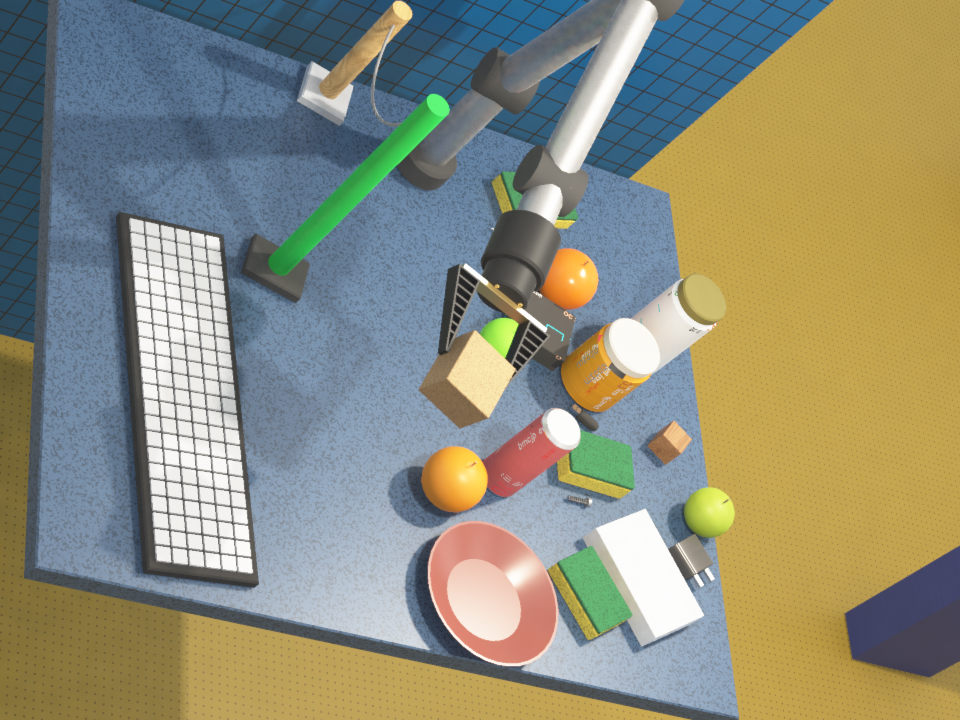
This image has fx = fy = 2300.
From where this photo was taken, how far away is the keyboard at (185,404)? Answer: It's about 2.46 meters away.
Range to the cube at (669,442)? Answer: The camera is 2.84 meters from the cube at (669,442).
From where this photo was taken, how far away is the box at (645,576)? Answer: The depth is 2.71 meters.
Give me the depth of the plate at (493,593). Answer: 2.60 meters or so.
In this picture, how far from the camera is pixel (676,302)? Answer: Looks like 2.83 meters.
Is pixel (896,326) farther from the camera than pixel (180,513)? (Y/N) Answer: Y
